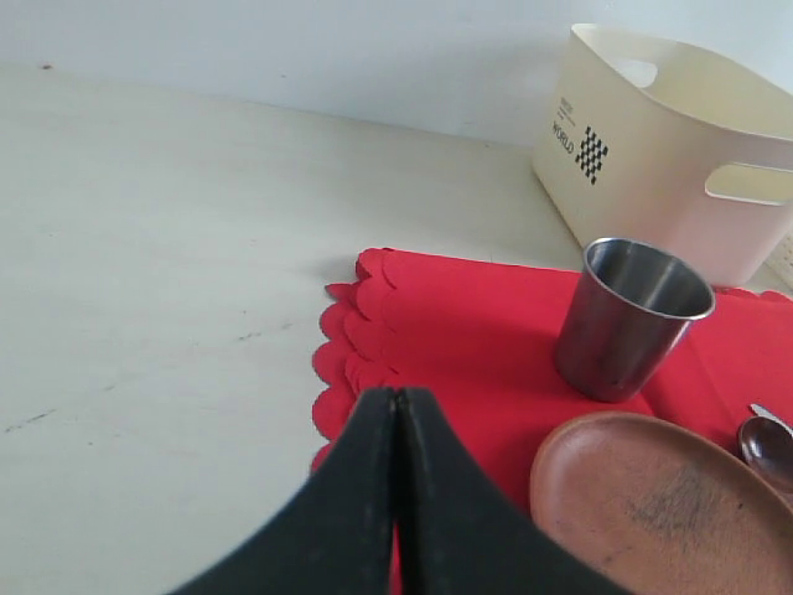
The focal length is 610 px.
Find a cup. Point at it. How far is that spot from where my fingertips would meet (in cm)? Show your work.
Where the fingertips would meet: pixel (402, 432), depth ~ 12.0 cm
Cup: pixel (631, 316), depth ~ 32.9 cm
Forward = object depth - fingertip depth = 32.9 - 12.0 = 20.9 cm
Right of the fingertips ~ 12.6 cm
Down from the fingertips ~ -0.7 cm
Straight-line distance = sqrt(forward**2 + right**2 + down**2) = sqrt(20.9**2 + 12.6**2 + (-0.7)**2) = 24.4 cm
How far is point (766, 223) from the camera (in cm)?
44.9
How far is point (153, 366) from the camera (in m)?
0.325
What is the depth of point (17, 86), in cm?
55.3
